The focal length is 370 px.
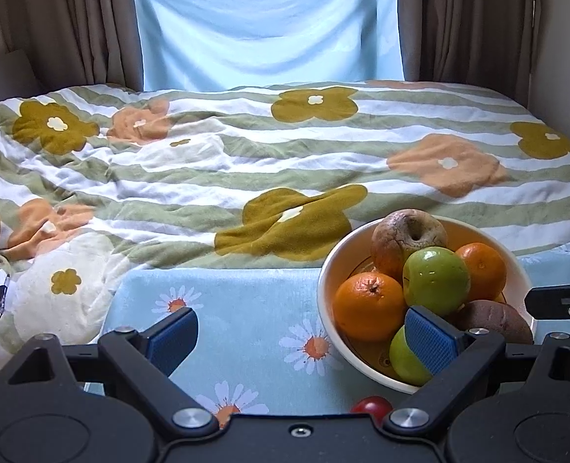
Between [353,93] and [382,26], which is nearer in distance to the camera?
[353,93]

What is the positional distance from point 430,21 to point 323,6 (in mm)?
441

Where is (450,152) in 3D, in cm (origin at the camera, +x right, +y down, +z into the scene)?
(40.9, -19.6, 83.5)

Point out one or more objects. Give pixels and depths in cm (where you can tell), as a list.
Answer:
- small red fruit [372, 407]
- bowl [332, 277]: 33.0 cm
- blue sheet [267, 9]: 131.0 cm
- floral striped quilt [257, 162]: 90.4 cm

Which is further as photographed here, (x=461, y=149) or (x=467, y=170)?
(x=461, y=149)

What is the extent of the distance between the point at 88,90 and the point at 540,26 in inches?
71.12

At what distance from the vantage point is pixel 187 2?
4.221 feet

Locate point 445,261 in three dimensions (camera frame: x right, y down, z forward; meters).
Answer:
(0.119, 0.022, 0.255)

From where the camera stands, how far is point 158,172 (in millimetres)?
907

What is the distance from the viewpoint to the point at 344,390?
0.897 ft

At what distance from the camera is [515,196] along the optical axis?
0.69 metres

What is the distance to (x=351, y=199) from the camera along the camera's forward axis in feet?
2.32

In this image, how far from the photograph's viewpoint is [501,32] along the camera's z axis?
112.6cm

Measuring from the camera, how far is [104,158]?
0.98 metres

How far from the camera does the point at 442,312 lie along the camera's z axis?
0.25 metres

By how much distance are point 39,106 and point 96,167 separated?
15.50 inches

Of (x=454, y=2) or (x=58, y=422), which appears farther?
(x=454, y=2)

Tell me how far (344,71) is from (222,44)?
53.9cm
